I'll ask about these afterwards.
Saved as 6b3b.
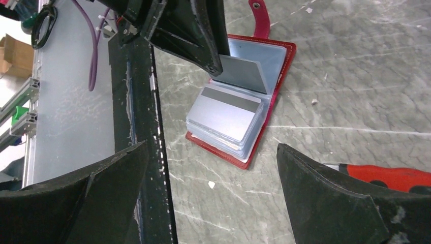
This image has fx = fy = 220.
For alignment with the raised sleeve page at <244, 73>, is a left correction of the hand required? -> No
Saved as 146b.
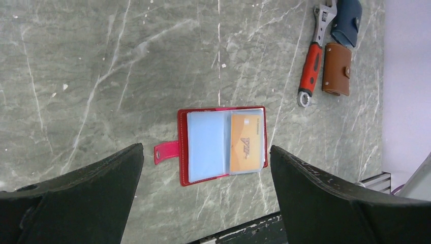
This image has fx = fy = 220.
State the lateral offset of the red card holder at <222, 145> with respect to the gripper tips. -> Right: 1.6 cm
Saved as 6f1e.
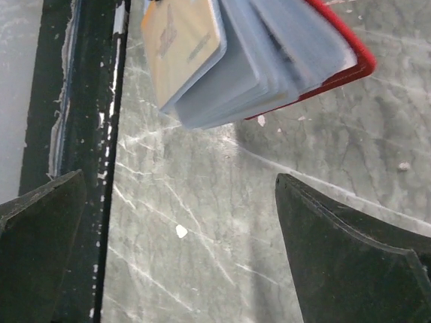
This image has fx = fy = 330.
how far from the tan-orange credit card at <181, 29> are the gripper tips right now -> 6.7 cm
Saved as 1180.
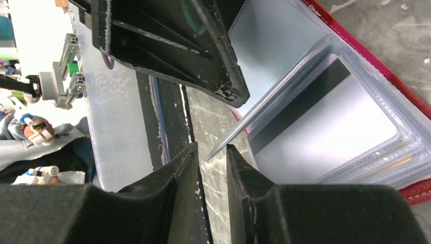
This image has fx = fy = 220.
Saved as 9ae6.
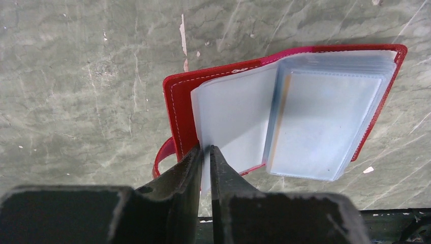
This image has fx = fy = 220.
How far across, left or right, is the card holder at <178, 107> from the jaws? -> Left: 1.6 cm
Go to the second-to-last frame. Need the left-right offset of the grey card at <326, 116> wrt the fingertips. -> Right: 6.3 cm
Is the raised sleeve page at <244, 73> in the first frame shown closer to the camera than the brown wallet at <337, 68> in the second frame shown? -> Yes
